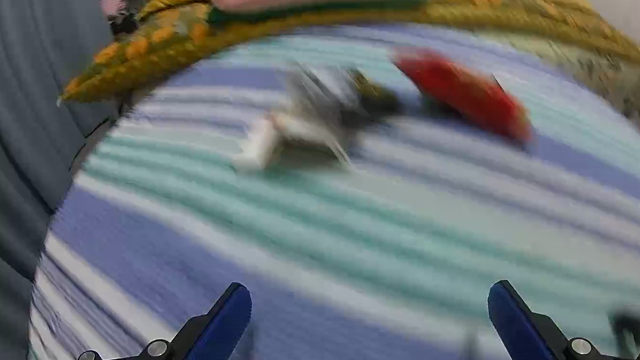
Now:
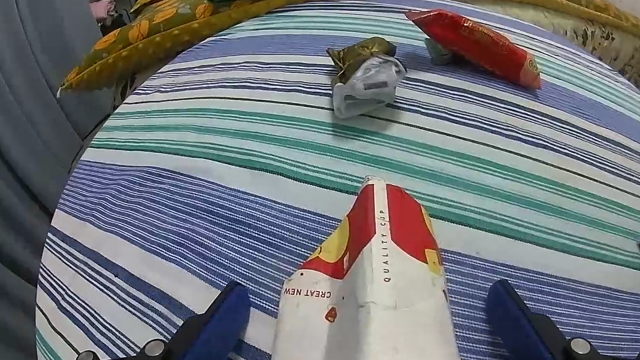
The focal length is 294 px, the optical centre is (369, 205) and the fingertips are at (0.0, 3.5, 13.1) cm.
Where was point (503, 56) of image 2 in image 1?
[493, 109]
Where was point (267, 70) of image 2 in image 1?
[253, 108]
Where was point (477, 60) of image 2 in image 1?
[465, 111]
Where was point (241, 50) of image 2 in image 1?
[231, 81]
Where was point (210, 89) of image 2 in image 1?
[196, 124]
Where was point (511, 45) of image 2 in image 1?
[504, 97]
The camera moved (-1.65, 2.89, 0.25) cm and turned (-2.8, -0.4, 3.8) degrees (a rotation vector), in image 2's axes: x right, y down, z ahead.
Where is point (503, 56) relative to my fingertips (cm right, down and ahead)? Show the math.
In image 1: (493, 109)
Lens distortion: too large to triangulate
Depth ≈ 19.9 cm
Right of the camera ≈ 10.9 cm
Down from the camera ≈ -12.2 cm
From the fingertips = (right, down, depth) - fingertips = (10.9, -12.2, 19.9) - (0.0, 3.5, 13.1) = (10.9, -15.7, 6.8) cm
Between the fingers? no
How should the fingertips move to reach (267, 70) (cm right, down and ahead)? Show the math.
In image 1: (253, 108)
Lens distortion: too large to triangulate
Depth ≈ 22.0 cm
Right of the camera ≈ -8.7 cm
Down from the camera ≈ -11.5 cm
From the fingertips = (right, down, depth) - fingertips = (-8.7, -11.5, 22.0) - (0.0, 3.5, 13.1) = (-8.7, -15.0, 8.9) cm
Between the fingers? no
